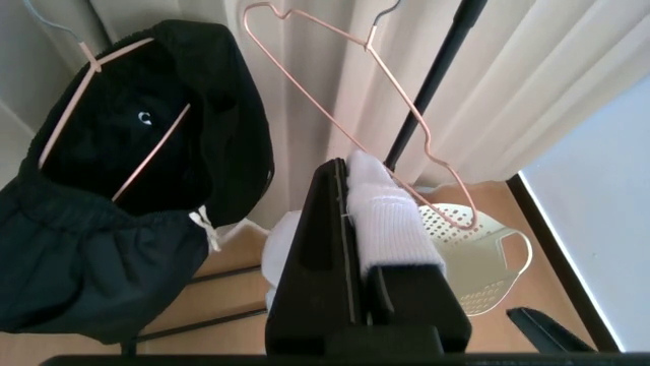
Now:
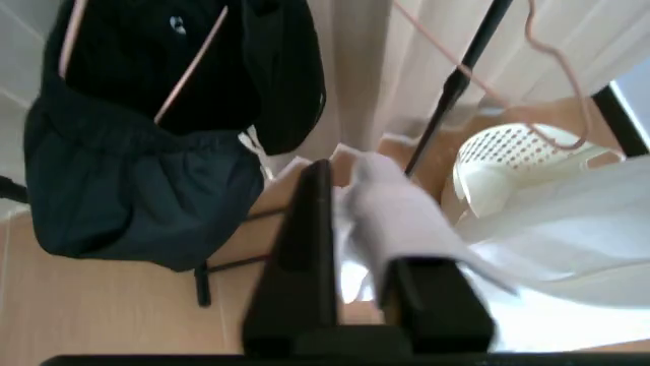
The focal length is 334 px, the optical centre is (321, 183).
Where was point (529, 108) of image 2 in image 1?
[455, 188]
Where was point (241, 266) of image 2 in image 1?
[174, 335]
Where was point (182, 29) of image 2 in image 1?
[148, 122]
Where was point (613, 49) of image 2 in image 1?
[516, 147]
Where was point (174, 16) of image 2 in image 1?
[142, 111]
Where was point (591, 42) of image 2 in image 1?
[498, 140]
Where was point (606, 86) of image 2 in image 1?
[516, 175]
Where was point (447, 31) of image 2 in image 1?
[382, 123]
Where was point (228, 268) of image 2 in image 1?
[157, 338]
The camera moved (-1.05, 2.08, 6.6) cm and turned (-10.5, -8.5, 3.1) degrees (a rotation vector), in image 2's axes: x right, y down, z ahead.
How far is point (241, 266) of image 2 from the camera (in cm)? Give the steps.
Same point in image 1: (174, 335)
Lens distortion: small
With the camera's turn undone = (174, 335) rotated by (10.5, 8.5, -3.1) degrees = (243, 266)
Disparity in x = 243 - 241 = 2 px, too small to triangulate
Estimated depth ~ 127.1 cm
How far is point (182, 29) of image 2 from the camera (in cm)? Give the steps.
Same point in image 1: (148, 122)
Lens distortion: small
With the camera's turn undone = (148, 122) rotated by (10.5, 8.5, -3.1) degrees = (196, 70)
Disparity in y = 70 - 29 = 41 px
Pixels from centre = 70 - 183 = -113 px
Depth = (focal length * move down - pixels from centre * move ahead) / disparity = (334 * 2.08 - (-113) * 6.6) / 41 = (694.72 - (-745.8)) / 41 = 1440.52 / 41 = 35.1 cm
